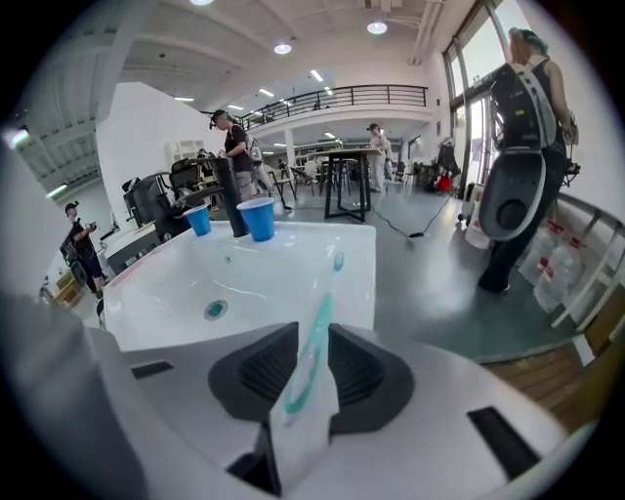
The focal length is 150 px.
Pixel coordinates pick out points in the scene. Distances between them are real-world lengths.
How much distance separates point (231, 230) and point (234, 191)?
0.122 meters

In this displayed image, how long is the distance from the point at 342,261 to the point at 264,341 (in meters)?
0.160

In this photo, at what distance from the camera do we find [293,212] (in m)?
2.222

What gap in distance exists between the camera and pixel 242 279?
0.213m

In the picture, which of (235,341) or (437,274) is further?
(437,274)

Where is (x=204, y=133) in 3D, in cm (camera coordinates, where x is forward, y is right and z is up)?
(276.2, -294.3, 312.6)

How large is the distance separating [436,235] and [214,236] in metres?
1.772

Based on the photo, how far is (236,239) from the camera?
326 mm

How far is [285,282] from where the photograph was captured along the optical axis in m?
0.195

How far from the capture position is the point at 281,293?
0.179 m

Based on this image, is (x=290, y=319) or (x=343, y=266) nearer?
(x=290, y=319)

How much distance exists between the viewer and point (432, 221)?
5.034 feet

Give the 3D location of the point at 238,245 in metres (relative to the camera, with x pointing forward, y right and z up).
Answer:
(0.303, -0.167, 0.009)

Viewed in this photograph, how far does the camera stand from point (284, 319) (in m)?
0.141

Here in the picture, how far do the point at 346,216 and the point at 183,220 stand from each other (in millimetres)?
2463

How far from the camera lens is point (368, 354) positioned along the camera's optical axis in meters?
0.067

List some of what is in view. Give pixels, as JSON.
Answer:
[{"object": "toothbrush", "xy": [317, 328]}]

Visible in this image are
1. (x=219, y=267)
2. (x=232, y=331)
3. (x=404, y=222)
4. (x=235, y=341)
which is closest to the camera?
(x=235, y=341)
